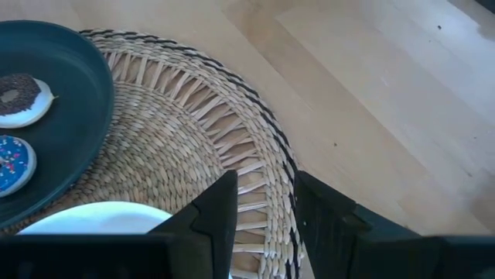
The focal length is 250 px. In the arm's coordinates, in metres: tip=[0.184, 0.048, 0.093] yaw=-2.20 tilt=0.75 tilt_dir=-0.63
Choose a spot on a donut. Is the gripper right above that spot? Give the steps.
Donut: at (18, 155)
Going straight down, the gripper lands at: (260, 211)
Error right in the picture ≈ -0.187 m
Error up in the picture ≈ 0.037 m
Picture right, in the arm's axes = (cos(yaw), sin(yaw)) = (cos(-2.20), sin(-2.20)) = (-0.589, -0.808)
Picture up, in the arm's axes = (-sin(yaw), cos(yaw)) = (0.808, -0.589)
Move = error right × picture right + error up × picture up = -0.187 × (-0.589, -0.808) + 0.037 × (0.808, -0.589) = (0.140, 0.129) m
Goal = tip + move = (0.184, 0.048) + (0.140, 0.129) = (0.324, 0.177) m
Length of the move = √(0.140² + 0.129²) = 0.190 m
Lined up (within 0.02 m)? 0.190 ≥ 0.02, so no
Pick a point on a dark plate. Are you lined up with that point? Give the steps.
Dark plate: at (45, 50)
Going straight down, the gripper lands at: (260, 211)
Error right in the picture ≈ -0.207 m
Error up in the picture ≈ 0.146 m
Picture right, in the arm's axes = (cos(yaw), sin(yaw)) = (cos(-2.20), sin(-2.20)) = (-0.589, -0.808)
Picture up, in the arm's axes = (-sin(yaw), cos(yaw)) = (0.808, -0.589)
Move = error right × picture right + error up × picture up = -0.207 × (-0.589, -0.808) + 0.146 × (0.808, -0.589) = (0.240, 0.081) m
Goal = tip + move = (0.184, 0.048) + (0.240, 0.081) = (0.424, 0.129) m
Length of the move = √(0.240² + 0.081²) = 0.253 m
Lined up (within 0.02 m)? 0.253 ≥ 0.02, so no
